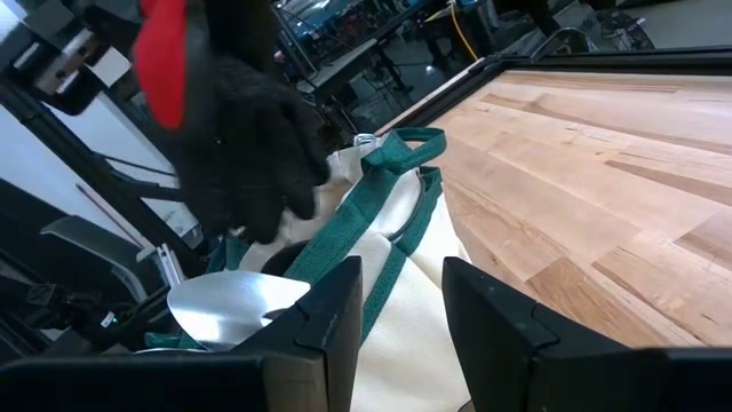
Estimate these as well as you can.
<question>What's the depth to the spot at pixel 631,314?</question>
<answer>Approximately 23.3 centimeters.</answer>
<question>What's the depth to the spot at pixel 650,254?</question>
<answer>Approximately 25.6 centimeters.</answer>
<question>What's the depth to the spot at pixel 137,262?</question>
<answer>Approximately 208.1 centimeters.</answer>
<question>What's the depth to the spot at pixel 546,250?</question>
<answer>Approximately 31.0 centimeters.</answer>
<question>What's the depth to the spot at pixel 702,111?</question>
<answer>Approximately 33.0 centimeters.</answer>
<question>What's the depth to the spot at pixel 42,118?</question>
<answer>Approximately 59.3 centimeters.</answer>
